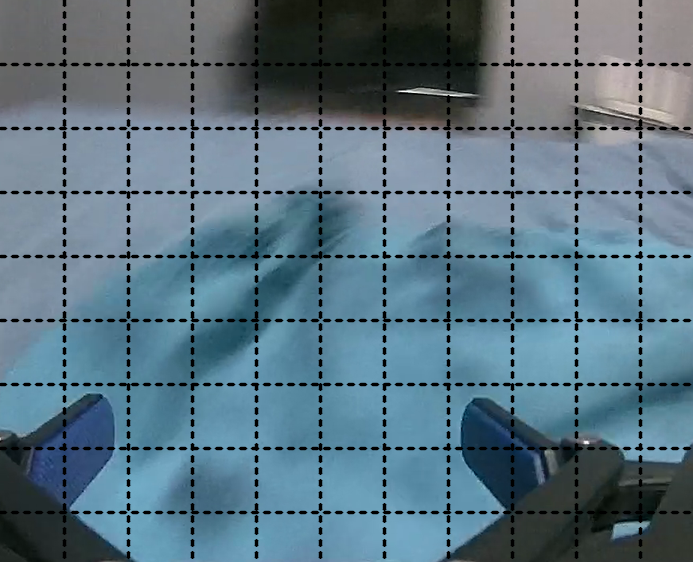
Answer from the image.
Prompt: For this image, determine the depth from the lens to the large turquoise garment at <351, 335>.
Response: 0.38 metres

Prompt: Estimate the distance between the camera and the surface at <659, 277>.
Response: 0.37 metres

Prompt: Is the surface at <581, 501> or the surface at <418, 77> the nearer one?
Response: The surface at <581, 501>

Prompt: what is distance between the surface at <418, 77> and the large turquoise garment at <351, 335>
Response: 1.59 metres

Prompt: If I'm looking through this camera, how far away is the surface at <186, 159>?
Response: 0.78 metres

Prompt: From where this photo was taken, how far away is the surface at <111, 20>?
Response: 1.89 metres

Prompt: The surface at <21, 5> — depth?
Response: 1.88 metres

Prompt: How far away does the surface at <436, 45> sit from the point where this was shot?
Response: 1.76 metres

